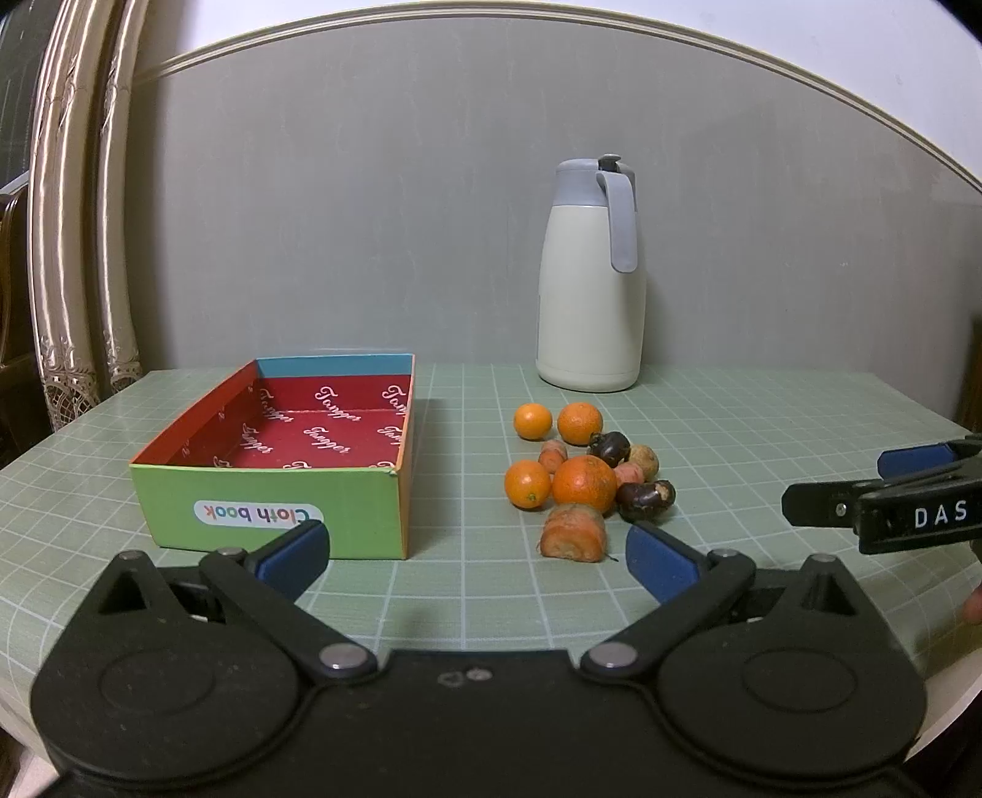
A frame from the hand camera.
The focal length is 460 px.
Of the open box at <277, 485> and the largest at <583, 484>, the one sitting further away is the largest.
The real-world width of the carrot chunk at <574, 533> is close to 3.5 cm.
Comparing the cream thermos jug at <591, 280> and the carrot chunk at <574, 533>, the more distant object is the cream thermos jug.
